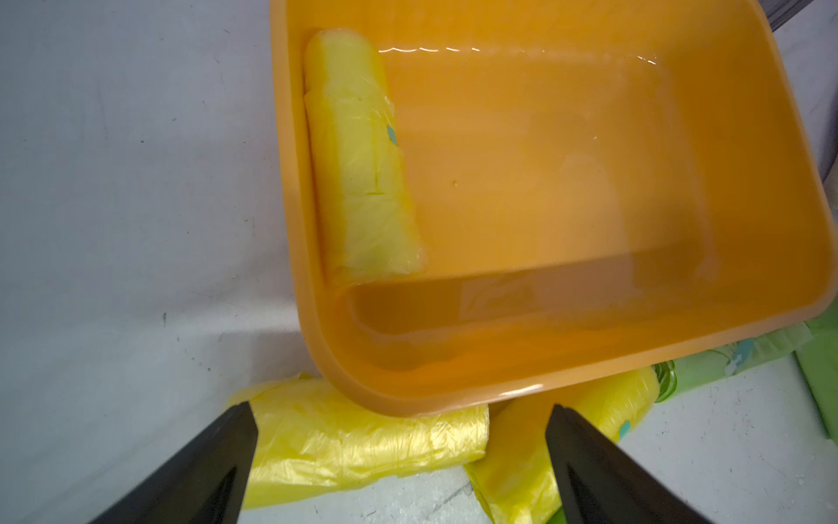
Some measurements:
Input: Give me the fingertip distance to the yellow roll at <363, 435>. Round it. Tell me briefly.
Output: Looks like 0.06m.
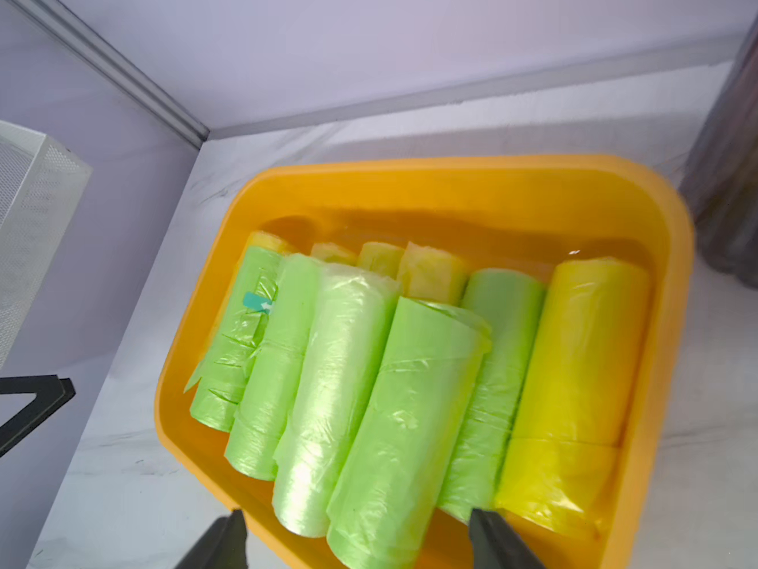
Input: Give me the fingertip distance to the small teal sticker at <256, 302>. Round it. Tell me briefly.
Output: Looks like 0.20m.
